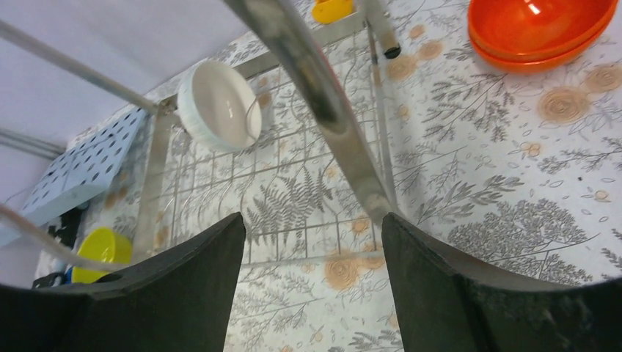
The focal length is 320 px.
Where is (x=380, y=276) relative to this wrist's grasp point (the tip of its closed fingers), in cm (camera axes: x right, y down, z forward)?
(7.1, 8.5, 18.8)

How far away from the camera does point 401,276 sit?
0.116 m

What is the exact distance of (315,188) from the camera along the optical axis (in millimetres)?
413

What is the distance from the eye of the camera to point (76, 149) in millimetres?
778

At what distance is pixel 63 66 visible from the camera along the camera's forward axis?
1.479 ft

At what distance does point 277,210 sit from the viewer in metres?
0.432

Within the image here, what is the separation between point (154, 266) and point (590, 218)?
13.15 inches

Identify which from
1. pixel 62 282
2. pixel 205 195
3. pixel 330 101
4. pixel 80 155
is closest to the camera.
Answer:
pixel 330 101

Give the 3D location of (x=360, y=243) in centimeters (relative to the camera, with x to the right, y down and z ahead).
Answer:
(5.3, 7.2, 36.1)

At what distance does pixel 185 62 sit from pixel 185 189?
0.288 meters

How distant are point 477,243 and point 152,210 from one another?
0.519 m

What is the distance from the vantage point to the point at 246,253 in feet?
1.422

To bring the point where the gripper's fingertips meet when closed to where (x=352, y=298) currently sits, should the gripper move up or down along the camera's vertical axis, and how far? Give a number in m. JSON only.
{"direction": "down", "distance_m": 0.111}

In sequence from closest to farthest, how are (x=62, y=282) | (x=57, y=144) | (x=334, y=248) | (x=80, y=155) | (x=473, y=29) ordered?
(x=473, y=29), (x=334, y=248), (x=62, y=282), (x=80, y=155), (x=57, y=144)

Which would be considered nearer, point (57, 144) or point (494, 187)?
point (494, 187)

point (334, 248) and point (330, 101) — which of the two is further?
point (334, 248)

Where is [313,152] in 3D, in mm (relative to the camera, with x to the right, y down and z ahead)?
(-1, -37, 434)

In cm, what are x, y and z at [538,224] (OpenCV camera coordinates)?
(20.4, 4.0, 28.4)

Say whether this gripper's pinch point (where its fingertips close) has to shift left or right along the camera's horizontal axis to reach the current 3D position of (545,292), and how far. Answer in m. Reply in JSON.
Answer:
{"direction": "right", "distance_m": 0.033}

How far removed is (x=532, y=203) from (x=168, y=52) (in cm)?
65.6

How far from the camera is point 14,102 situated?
2.266 feet

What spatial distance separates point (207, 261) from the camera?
9.9cm

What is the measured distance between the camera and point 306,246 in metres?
0.392

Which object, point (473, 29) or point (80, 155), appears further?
point (80, 155)

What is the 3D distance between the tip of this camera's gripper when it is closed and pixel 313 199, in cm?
26.0

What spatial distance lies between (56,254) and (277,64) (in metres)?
0.401

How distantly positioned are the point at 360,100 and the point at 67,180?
0.643 meters
